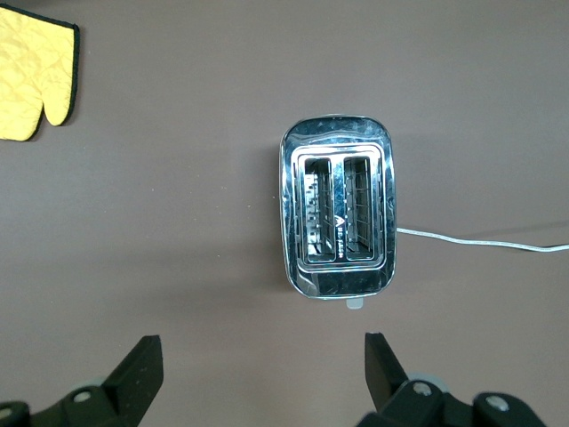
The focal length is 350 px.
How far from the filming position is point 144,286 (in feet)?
2.13

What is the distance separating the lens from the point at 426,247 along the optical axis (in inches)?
25.38

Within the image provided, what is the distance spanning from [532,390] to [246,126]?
746mm

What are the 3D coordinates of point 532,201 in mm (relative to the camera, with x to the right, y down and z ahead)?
(460, -25, 638)

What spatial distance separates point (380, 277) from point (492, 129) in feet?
1.27

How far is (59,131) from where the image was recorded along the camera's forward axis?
0.63 metres

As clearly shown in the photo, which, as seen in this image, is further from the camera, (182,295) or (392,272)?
(182,295)

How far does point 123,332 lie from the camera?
65.4cm

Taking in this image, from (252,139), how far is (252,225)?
0.523 feet

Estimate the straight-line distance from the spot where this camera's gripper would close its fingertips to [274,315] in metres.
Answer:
0.51

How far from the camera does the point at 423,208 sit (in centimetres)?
64.0

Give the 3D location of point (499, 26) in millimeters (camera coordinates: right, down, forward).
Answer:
(386, -343, 619)

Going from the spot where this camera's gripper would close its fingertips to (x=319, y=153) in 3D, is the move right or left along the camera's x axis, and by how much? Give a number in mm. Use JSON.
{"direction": "right", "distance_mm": 54}

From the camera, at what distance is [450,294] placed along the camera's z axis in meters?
0.65

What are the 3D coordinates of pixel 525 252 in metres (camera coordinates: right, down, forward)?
(0.452, 0.071, 0.644)

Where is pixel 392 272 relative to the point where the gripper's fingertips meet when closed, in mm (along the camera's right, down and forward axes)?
(155, 19, 305)

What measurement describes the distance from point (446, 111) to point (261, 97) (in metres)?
0.34

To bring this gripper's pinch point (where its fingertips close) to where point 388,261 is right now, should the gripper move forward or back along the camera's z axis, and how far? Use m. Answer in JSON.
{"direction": "forward", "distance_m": 0.303}

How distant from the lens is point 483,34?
620mm

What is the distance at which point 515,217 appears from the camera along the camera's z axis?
2.100 feet

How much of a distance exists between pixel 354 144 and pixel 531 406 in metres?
0.64

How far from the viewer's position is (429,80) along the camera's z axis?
0.63m

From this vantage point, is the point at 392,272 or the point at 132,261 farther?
the point at 132,261

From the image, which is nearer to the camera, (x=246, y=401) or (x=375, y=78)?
(x=375, y=78)

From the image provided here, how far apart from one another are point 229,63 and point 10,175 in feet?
1.50
